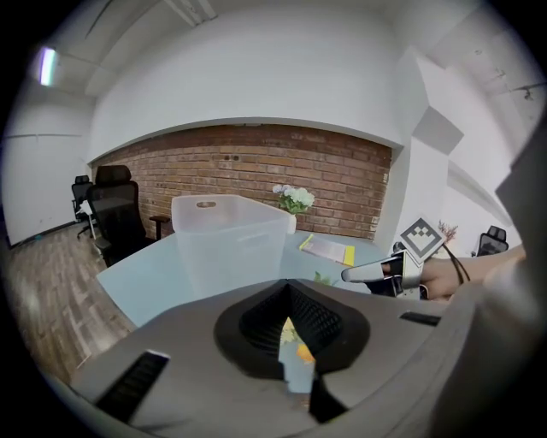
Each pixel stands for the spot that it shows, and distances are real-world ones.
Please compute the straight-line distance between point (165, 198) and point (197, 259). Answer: 1209mm
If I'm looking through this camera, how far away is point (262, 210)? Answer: 395mm
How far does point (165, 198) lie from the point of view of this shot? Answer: 926mm
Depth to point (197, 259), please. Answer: 175mm
